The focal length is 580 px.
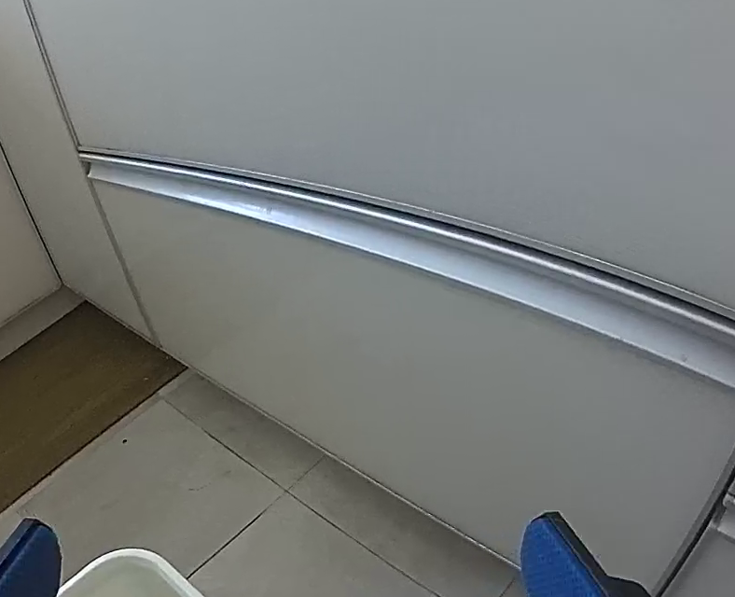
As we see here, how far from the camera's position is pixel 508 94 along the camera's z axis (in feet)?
0.89

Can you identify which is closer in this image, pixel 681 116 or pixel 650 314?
pixel 681 116

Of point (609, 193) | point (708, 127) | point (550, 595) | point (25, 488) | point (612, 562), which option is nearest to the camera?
point (550, 595)

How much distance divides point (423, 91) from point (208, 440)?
0.63 metres

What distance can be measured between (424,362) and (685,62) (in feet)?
0.92

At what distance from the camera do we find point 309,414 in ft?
1.97

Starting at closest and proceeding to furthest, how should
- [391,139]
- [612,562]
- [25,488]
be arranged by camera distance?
[391,139] < [612,562] < [25,488]

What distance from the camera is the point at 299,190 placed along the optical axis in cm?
41.7

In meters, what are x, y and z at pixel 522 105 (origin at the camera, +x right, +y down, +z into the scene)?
(0.078, -0.096, 0.269)

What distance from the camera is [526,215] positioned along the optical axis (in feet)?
0.99

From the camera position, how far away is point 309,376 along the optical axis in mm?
555

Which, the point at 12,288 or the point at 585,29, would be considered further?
the point at 12,288

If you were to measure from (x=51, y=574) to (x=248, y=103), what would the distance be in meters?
0.37

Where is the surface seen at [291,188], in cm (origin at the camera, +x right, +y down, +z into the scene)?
(-5.5, -8.2, 42.1)

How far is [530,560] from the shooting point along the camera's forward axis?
10.0 cm

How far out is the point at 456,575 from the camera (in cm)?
57.2

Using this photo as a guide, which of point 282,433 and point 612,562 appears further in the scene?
point 282,433

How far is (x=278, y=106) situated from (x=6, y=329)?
0.91 meters

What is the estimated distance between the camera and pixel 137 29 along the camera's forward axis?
430 millimetres

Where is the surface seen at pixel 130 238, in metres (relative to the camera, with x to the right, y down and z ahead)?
(-0.294, -0.080, 0.676)

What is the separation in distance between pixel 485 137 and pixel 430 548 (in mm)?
478

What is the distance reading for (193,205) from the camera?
52.7 centimetres

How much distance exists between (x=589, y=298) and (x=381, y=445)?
291 mm
